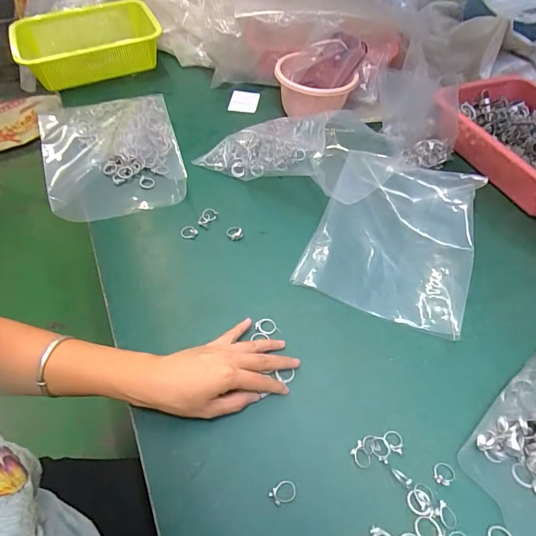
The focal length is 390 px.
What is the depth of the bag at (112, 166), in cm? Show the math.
Endpoints: (43, 170), (180, 149)
Actual size ≈ 22.8 cm
Size in the image = √((180 - 43)² + (170 - 149)²) = 139 px
Depth = focal length × actual size / size in the image = 390 × 22.8 / 139 = 64.0 cm
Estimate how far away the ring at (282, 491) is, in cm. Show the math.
Endpoints: (268, 493), (296, 493)
Actual size ≈ 2.6 cm
Size in the image = 296 - 268 = 28 px
Depth = focal length × actual size / size in the image = 390 × 2.6 / 28 = 36.2 cm
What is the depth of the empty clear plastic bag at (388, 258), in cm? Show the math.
Endpoints: (293, 271), (463, 322)
Actual size ≈ 24.5 cm
Size in the image = √((463 - 293)² + (322 - 271)²) = 177 px
Depth = focal length × actual size / size in the image = 390 × 24.5 / 177 = 54.0 cm
